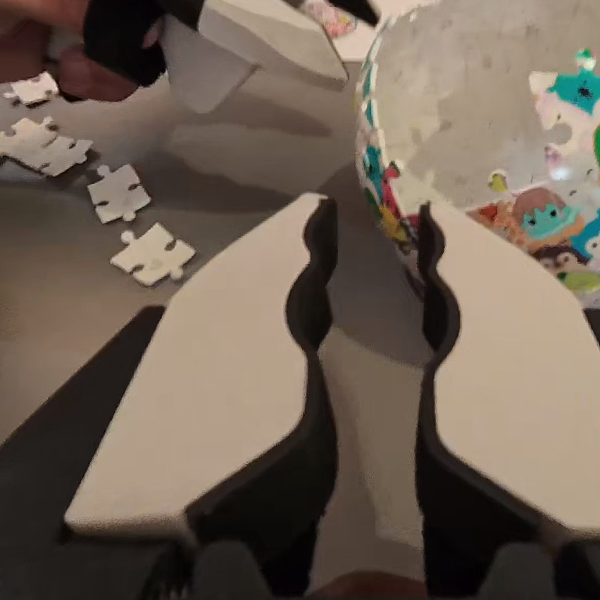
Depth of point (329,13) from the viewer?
368 mm
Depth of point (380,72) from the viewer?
171 mm
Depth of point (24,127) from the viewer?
337 mm
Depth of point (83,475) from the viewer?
73 mm
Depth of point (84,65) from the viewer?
249 mm
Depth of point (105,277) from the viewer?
273 mm
